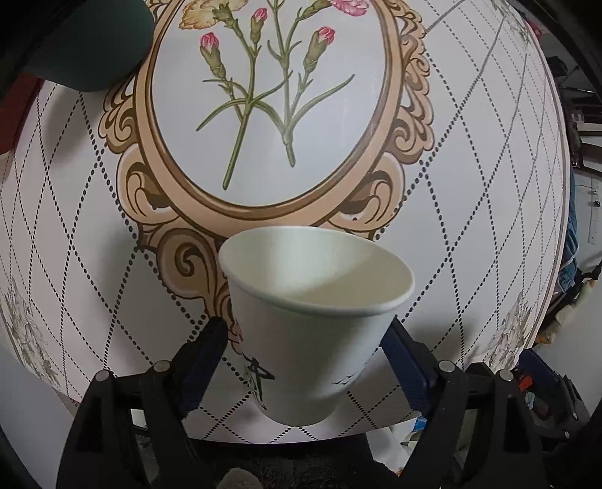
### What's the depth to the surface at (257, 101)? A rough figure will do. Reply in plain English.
Seen from the camera, the surface at (257, 101) lies at a depth of 10cm.

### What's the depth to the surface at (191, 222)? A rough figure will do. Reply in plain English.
Seen from the camera, the surface at (191, 222) lies at a depth of 11cm.

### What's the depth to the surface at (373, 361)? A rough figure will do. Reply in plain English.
Seen from the camera, the surface at (373, 361) lies at a depth of 16cm.

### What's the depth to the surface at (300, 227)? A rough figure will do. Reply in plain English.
Seen from the camera, the surface at (300, 227) lies at a depth of 12cm.

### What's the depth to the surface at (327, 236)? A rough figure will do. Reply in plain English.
Seen from the camera, the surface at (327, 236) lies at a depth of 12cm.

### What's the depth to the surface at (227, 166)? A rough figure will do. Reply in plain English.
Seen from the camera, the surface at (227, 166) lies at a depth of 11cm.

